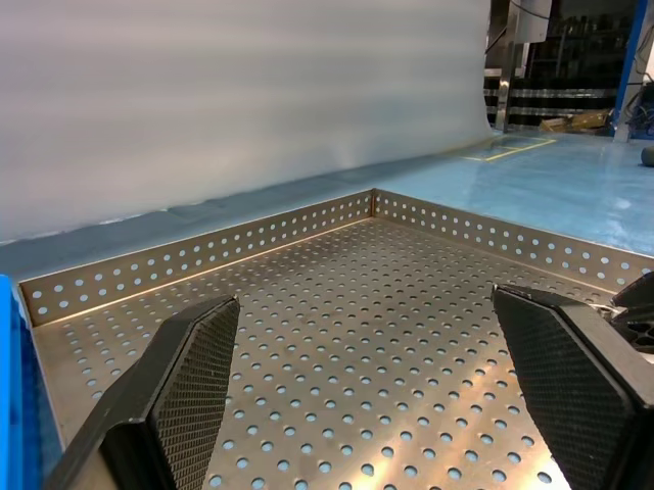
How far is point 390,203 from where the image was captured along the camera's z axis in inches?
20.99

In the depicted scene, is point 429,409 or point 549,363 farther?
point 429,409

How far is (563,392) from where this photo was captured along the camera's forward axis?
0.075 m

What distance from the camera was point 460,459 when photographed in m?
0.207

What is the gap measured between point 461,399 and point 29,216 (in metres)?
0.524

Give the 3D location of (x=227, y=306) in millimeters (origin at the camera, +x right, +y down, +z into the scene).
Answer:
(-24, 14, 96)

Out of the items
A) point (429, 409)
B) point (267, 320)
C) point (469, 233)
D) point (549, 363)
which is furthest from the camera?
point (469, 233)

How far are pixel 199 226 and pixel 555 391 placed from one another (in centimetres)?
49.5

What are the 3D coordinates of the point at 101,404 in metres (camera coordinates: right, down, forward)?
(-0.035, 0.025, 0.063)

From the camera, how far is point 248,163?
0.654 m

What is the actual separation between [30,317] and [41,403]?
0.104m

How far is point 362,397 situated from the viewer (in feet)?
0.818

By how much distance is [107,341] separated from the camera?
305 mm

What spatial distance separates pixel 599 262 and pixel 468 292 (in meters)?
0.124

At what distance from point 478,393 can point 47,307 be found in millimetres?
337

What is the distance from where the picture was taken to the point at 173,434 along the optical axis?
0.065m

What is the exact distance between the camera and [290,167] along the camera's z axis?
0.708 m

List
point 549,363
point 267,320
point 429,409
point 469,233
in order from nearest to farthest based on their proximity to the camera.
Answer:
point 549,363
point 429,409
point 267,320
point 469,233

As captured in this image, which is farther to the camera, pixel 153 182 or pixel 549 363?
pixel 153 182

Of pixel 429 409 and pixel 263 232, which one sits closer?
pixel 429 409

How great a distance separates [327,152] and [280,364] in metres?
0.542

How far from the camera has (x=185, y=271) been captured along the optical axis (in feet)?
1.311

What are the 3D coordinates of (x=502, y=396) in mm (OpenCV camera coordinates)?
(107, 91, 247)
